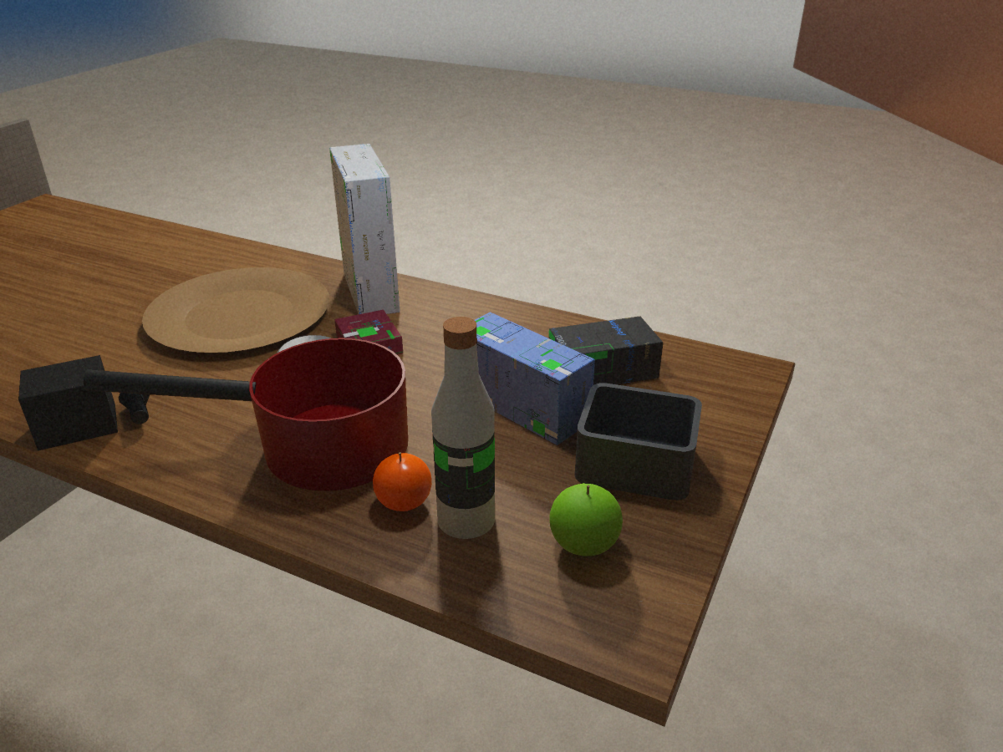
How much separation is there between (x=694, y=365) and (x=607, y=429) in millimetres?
203

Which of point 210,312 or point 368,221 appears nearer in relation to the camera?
point 368,221

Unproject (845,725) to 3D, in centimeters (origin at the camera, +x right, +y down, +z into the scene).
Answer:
(58.0, 59.0, 139.5)

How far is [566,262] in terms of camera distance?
293.9cm

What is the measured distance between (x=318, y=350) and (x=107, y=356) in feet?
1.166

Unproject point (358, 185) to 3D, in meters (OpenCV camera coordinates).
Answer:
(-0.194, -0.259, 1.121)

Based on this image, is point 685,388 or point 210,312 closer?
point 685,388

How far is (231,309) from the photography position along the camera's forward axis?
124.2 cm

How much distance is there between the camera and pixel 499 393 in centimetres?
100.3

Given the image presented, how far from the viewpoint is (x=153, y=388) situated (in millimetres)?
881

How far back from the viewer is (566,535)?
78.6cm

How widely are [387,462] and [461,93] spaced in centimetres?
446.6

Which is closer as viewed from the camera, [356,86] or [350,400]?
[350,400]

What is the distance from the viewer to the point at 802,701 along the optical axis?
143.4 centimetres

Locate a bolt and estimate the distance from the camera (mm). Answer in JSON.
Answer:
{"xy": [135, 406], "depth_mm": 993}

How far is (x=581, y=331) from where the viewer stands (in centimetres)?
108.1

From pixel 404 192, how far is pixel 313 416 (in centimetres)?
266.6

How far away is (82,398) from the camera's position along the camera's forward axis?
950mm
